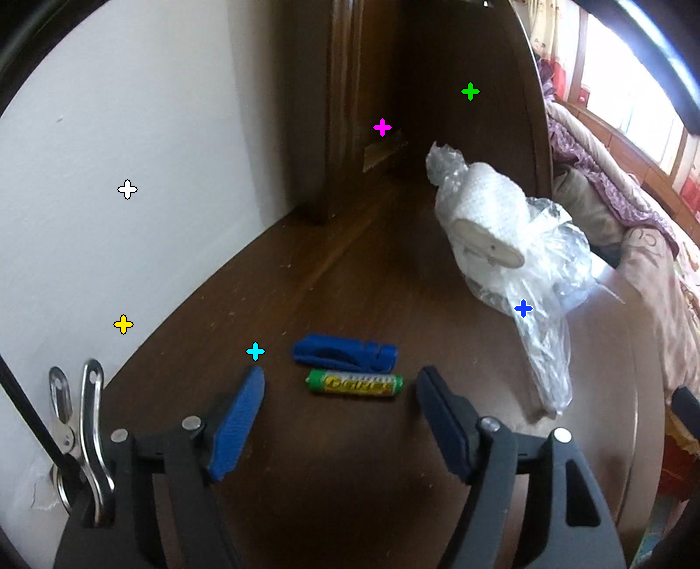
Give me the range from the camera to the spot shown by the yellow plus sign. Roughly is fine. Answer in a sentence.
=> As far as I can tell, the spot shown by the yellow plus sign is 5 in from the camera.
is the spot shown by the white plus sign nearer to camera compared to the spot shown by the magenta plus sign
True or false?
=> True
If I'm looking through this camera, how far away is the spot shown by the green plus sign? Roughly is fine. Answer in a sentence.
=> The distance from the camera to the spot shown by the green plus sign comes out to 7 in.
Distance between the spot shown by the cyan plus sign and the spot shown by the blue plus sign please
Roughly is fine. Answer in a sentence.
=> distance from the spot shown by the cyan plus sign to the spot shown by the blue plus sign is roughly 6 in
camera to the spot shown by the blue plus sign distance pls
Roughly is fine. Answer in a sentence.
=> Along the camera's viewing axis, the spot shown by the blue plus sign is 5 in out.
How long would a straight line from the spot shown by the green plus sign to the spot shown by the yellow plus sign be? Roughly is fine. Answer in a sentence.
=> Between the spot shown by the green plus sign and the spot shown by the yellow plus sign, the distance is 14 in.
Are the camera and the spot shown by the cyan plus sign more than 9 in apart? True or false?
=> False
